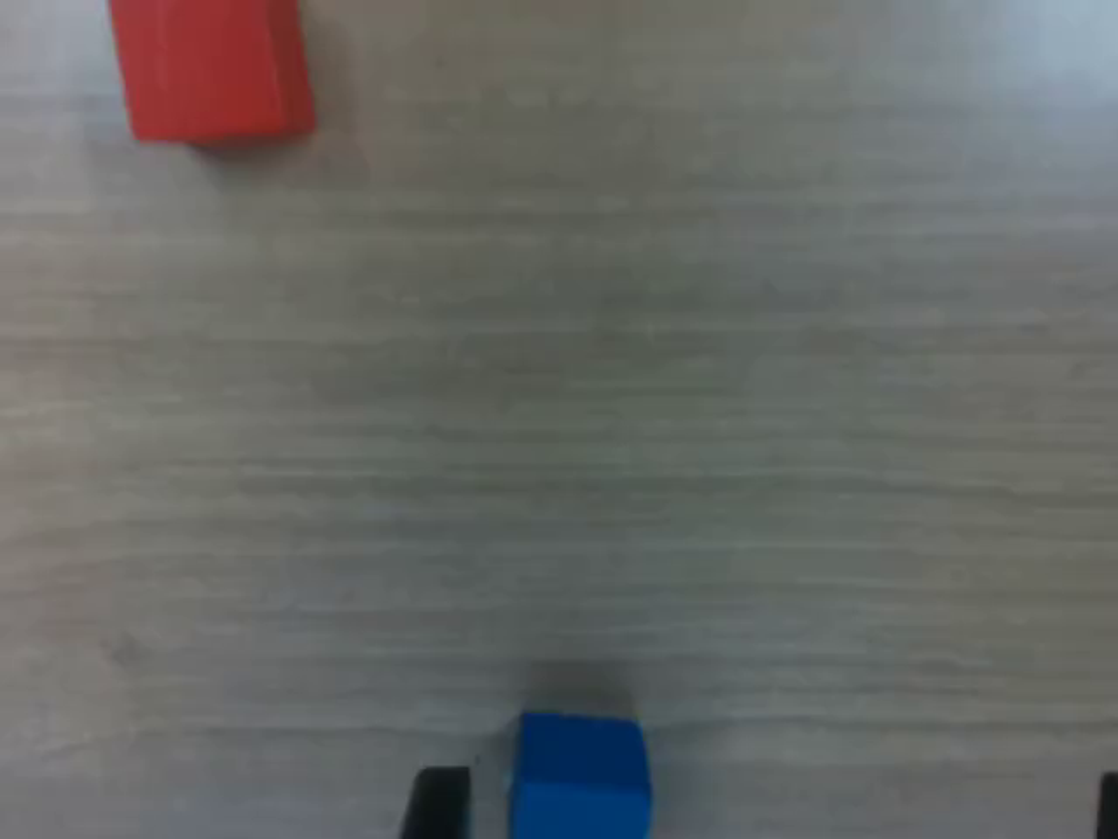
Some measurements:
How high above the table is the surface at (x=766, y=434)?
Its height is 0.0 centimetres.
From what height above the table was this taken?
The camera is at 20.7 centimetres.
